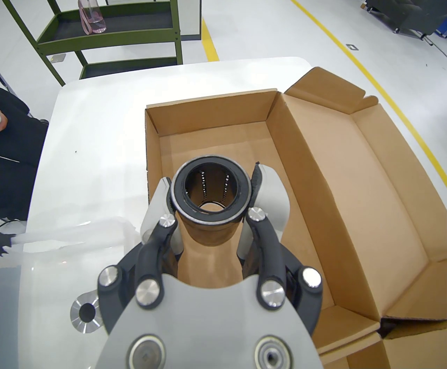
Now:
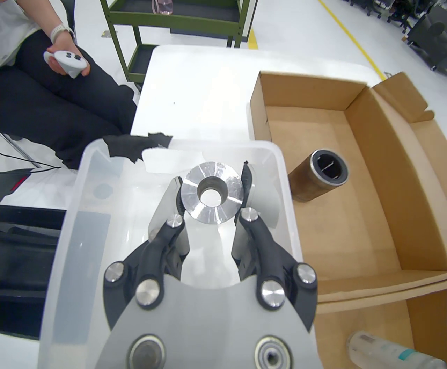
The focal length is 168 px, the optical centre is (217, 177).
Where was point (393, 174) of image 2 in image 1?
[311, 195]
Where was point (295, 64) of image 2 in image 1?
[213, 73]
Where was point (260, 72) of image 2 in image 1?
[147, 107]
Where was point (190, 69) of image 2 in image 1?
[95, 106]
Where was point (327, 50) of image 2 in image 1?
[285, 33]
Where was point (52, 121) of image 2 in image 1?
out of view
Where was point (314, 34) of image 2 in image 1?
[270, 19]
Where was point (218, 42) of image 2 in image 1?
[171, 45]
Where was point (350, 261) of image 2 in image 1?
hidden
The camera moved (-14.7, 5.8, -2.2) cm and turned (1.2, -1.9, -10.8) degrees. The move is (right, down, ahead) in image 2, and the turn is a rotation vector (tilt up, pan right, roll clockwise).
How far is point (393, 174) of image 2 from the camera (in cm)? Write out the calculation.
In image 1: (311, 195)
Lens distortion: too large to triangulate
Depth ≈ 23.7 cm
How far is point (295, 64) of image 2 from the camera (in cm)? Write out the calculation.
In image 1: (213, 73)
Lens distortion: too large to triangulate
Depth ≈ 39.3 cm
